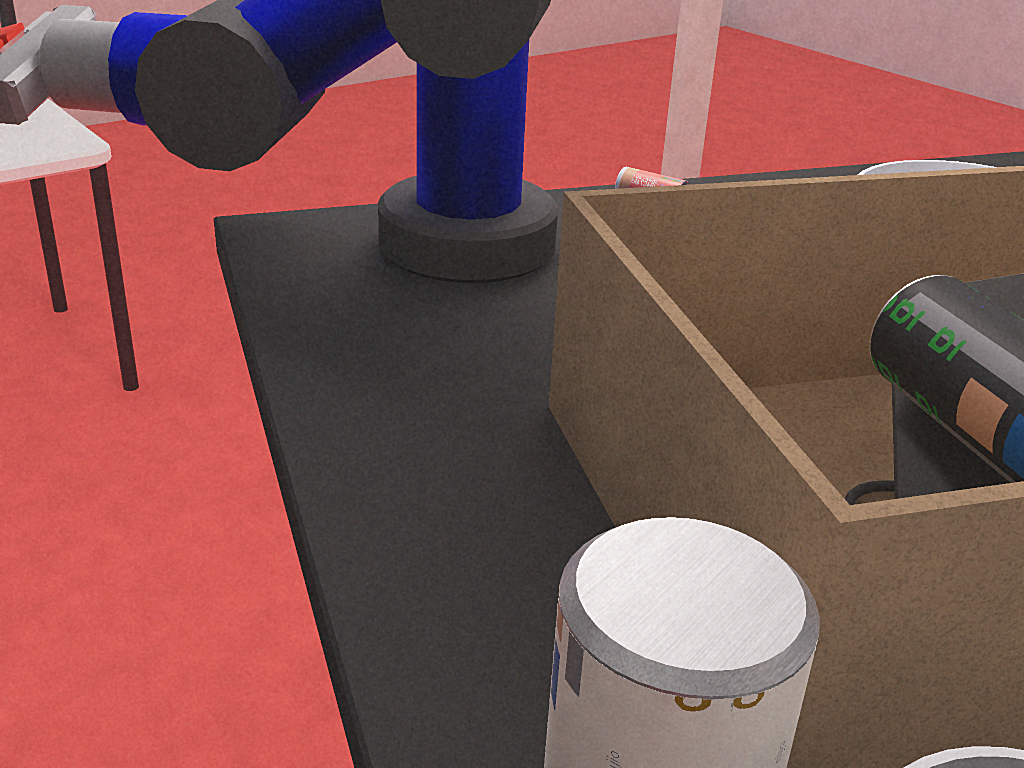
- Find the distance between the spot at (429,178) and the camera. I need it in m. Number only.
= 0.711
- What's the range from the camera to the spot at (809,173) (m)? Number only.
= 0.924
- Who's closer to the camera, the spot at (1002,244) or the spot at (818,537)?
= spot at (818,537)
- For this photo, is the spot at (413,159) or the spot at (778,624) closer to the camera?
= spot at (778,624)
